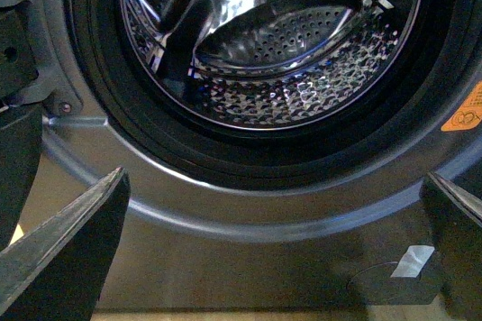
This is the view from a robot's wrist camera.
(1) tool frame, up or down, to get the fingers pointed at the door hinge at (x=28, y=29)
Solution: down
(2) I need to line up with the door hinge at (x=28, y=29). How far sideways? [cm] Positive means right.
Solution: -18.9
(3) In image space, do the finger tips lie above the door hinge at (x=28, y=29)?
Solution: no
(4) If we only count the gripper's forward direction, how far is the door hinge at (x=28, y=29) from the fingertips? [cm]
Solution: 22.2
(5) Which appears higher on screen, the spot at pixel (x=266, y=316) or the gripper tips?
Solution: the gripper tips
